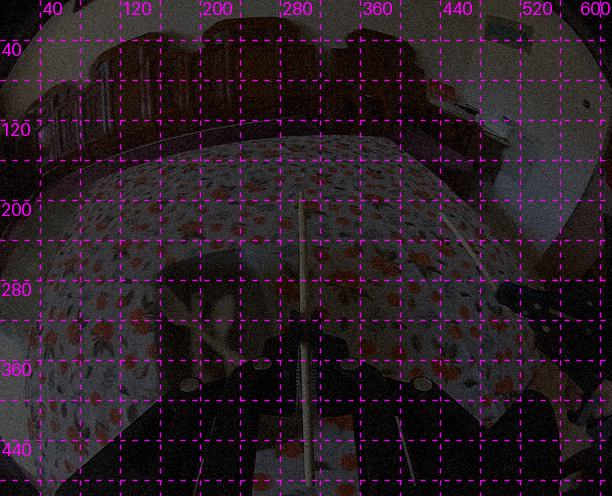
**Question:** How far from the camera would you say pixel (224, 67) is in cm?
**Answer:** Around 85.6 centimetres.

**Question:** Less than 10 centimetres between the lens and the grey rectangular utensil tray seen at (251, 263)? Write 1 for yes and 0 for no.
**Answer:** 0

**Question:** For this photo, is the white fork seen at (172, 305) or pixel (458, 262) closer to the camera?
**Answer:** The white fork seen at (172, 305) is closest.

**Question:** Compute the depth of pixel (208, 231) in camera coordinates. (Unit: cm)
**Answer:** About 35.2 centimetres.

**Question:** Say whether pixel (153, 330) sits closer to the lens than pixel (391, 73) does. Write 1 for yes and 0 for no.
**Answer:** 1

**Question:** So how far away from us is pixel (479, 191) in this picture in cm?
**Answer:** Maybe 135.3 centimetres.

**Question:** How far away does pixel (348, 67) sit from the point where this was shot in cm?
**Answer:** Its depth is about 100.9 centimetres.

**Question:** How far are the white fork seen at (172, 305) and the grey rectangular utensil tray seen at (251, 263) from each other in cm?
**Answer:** It comes to 10.3 centimetres.

